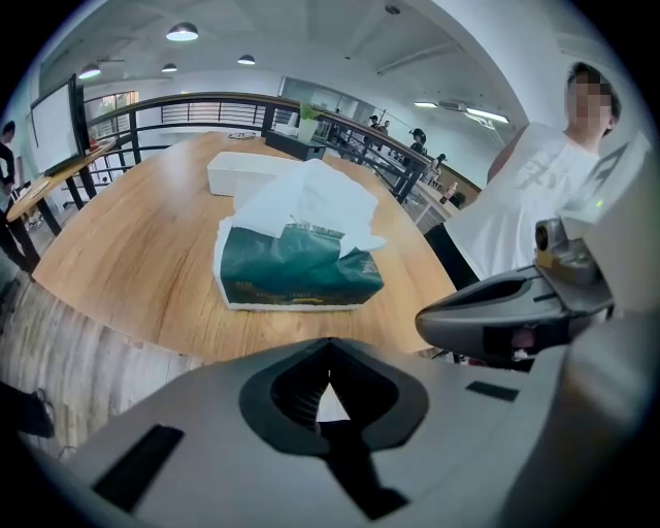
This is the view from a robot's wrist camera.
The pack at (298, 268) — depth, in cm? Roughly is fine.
13 cm or so.
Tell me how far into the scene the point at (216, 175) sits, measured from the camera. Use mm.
It's 239 mm away.
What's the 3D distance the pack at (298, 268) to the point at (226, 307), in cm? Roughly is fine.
approx 11 cm
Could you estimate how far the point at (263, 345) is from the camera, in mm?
149 mm or so.
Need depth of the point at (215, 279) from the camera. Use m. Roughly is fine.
Roughly 0.17 m from the viewpoint.
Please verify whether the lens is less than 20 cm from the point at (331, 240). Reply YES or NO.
YES.
